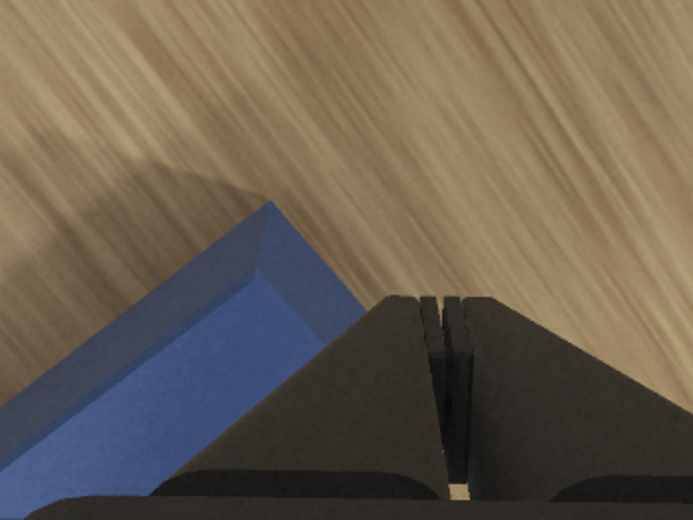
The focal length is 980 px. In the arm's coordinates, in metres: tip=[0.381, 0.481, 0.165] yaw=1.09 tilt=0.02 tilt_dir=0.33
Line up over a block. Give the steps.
Block: at (150, 381)
Going straight down, the gripper lands at: (397, 144)
Offset right in the image ≈ -0.045 m
Offset up in the image ≈ -0.034 m
Image right, in the arm's axes = (cos(yaw), sin(yaw)) = (cos(1.09), sin(1.09)) = (0.462, 0.887)
Image up, in the arm's axes = (-sin(yaw), cos(yaw)) = (-0.887, 0.462)
Move = offset right × image right + offset up × image up = -0.045 × (0.462, 0.887) + (-0.034) × (-0.887, 0.462) = (0.009, -0.056) m
Goal = tip + move = (0.381, 0.481) + (0.009, -0.056) = (0.390, 0.425) m
Distance to move = √(0.009² + (-0.056)²) = 0.057 m
Already lined up (within 0.02 m)? 0.057 ≥ 0.02, so no
